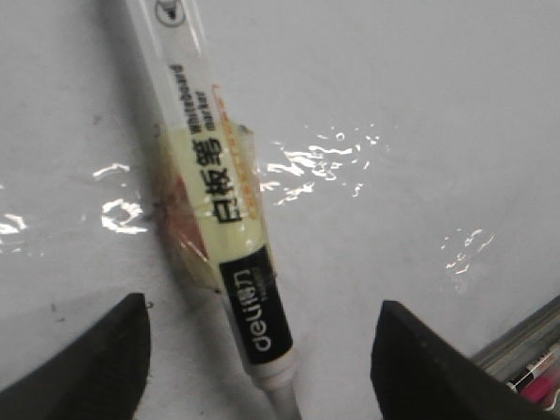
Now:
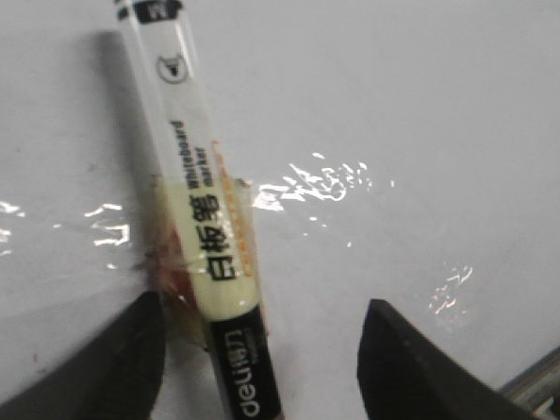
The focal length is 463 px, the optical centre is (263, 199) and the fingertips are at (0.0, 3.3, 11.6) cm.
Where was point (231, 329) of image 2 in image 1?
[239, 269]
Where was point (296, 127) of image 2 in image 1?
[297, 80]
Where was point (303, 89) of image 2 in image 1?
[302, 40]
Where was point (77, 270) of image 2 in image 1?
[88, 222]
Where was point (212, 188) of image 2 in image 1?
[214, 132]
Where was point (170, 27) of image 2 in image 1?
out of view
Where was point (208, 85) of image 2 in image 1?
[208, 35]
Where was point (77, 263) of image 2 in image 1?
[87, 216]
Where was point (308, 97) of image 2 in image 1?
[308, 49]
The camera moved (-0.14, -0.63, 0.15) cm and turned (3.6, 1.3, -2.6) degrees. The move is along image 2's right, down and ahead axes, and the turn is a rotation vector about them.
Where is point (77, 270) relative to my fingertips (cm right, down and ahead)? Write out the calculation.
Match in image 1: (88, 222)
Lens distortion: small
Without the rotation = (88, 222) rotated by (-3.6, -1.3, 2.6) degrees = (74, 243)
Disparity in y = 243 - 270 = -27 px
Pixels from centre = 243 - 199 = 44 px
Depth = (focal length * move down - pixels from centre * move ahead) / disparity = (463 * (-0.63) - 44 * 0.15) / (-27) = (-291.69 - 6.6) / (-27) = -298.29 / (-27) = 11.0 cm
Right of the camera = (x - centre x) * depth / focal length = (77 - 263) * 11.0 / 463 = -4.4 cm
Down from the camera = (y - centre y) * depth / focal length = (270 - 199) * 11.0 / 463 = 1.7 cm
From the fingertips = (right, down, depth) - fingertips = (-4.4, 1.7, 11.0) - (0.0, 3.3, 11.6) = (-4.4, -1.6, -0.6) cm
Would the fingertips close on that exact spot? maybe
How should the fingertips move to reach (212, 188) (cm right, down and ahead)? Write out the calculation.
Match in image 1: (214, 132)
Lens distortion: small
Without the rotation = (214, 132) rotated by (-3.6, -1.3, 2.6) degrees = (206, 159)
Disparity in y = 159 - 188 = -29 px
Pixels from centre = 159 - 199 = -40 px
Depth = (focal length * move down - pixels from centre * move ahead) / disparity = (463 * (-0.63) - (-40) * 0.15) / (-29) = (-291.69 - (-6)) / (-29) = -285.69 / (-29) = 9.9 cm
Right of the camera = (x - centre x) * depth / focal length = (212 - 263) * 9.9 / 463 = -1.1 cm
Down from the camera = (y - centre y) * depth / focal length = (188 - 199) * 9.9 / 463 = -0.2 cm
From the fingertips = (right, down, depth) - fingertips = (-1.1, -0.2, 9.9) - (0.0, 3.3, 11.6) = (-1.1, -3.5, -1.7) cm
Would the fingertips close on that exact spot? no
